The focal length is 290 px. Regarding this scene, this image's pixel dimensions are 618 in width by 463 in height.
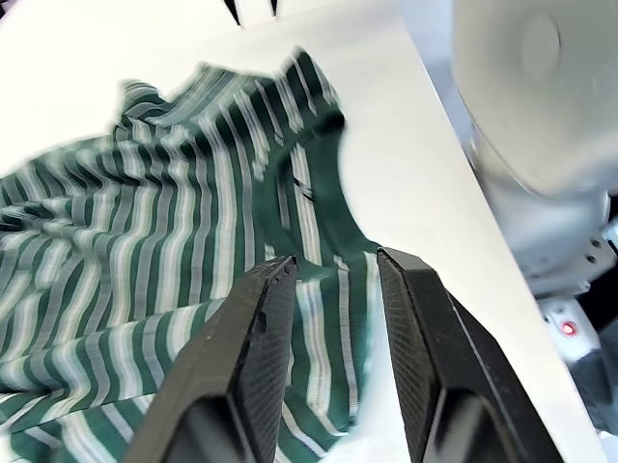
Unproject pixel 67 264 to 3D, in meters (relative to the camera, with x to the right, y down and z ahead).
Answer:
(-0.206, 0.014, 0.238)

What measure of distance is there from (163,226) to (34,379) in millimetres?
131

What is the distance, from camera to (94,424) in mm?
168

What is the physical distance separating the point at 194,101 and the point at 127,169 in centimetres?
10.0

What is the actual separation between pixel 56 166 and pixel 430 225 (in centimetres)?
35.2

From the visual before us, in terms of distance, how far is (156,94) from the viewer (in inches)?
12.89

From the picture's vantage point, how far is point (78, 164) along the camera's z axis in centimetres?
28.0

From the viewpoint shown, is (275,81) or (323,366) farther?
(275,81)

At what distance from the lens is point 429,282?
0.230 ft

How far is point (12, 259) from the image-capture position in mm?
247

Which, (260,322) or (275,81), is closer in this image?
(260,322)

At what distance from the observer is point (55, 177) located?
0.287 meters

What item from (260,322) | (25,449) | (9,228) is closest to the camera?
(260,322)

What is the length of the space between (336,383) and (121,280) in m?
0.176

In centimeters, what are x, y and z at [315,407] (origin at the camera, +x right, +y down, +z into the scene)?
(-0.3, 8.6, 15.7)

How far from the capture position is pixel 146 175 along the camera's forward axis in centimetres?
27.1

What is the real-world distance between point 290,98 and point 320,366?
24.6cm

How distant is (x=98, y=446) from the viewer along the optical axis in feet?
0.532

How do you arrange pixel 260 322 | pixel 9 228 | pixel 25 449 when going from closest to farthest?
pixel 260 322 < pixel 25 449 < pixel 9 228

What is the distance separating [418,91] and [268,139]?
151 millimetres

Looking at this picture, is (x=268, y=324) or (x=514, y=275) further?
(x=514, y=275)

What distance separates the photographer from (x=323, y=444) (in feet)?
0.493

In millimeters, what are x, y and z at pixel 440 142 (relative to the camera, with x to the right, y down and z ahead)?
(103, -90, 250)
